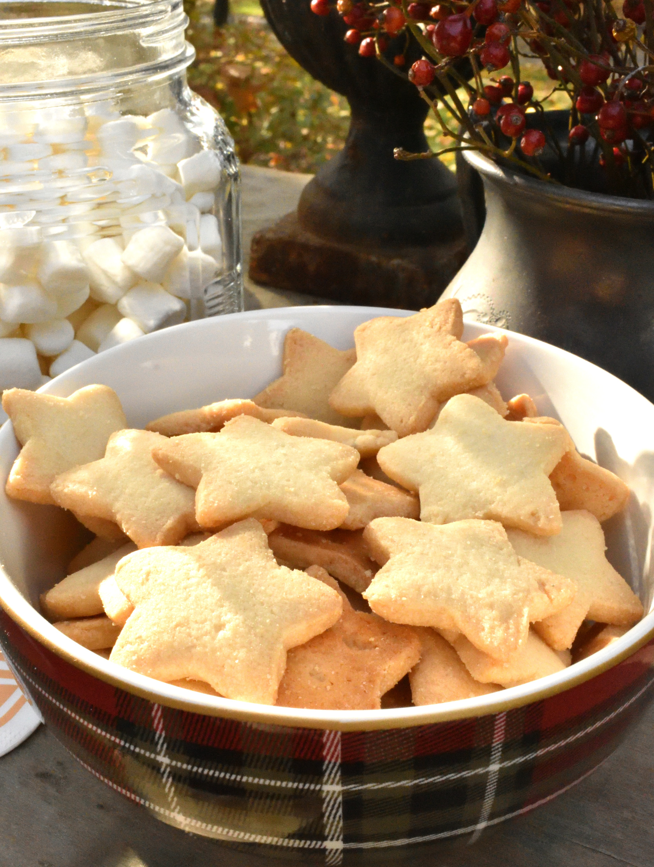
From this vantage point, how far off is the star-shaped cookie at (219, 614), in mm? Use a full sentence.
The estimated depth of the star-shaped cookie at (219, 614) from the camera is 256 millimeters.

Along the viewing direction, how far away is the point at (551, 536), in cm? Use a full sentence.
In camera coordinates, the point at (551, 536) has a depth of 28.4 centimeters.

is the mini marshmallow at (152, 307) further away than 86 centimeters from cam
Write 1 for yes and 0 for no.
0

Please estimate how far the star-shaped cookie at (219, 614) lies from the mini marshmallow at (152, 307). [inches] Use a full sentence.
Measured point to point, the star-shaped cookie at (219, 614) and the mini marshmallow at (152, 307) are 5.4 inches apart.

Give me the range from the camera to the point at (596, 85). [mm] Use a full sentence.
The point at (596, 85) sits 307 millimeters from the camera.

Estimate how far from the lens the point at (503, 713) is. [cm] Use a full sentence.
Along the camera's viewing axis, the point at (503, 713) is 23.3 centimeters out.

